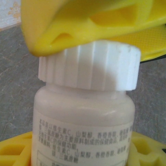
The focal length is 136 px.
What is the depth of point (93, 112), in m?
0.048
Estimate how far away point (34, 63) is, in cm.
36.0
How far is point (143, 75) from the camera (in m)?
0.414
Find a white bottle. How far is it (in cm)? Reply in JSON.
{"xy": [83, 110], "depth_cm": 4.8}
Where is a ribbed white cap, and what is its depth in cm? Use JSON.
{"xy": [88, 66], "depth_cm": 4.7}
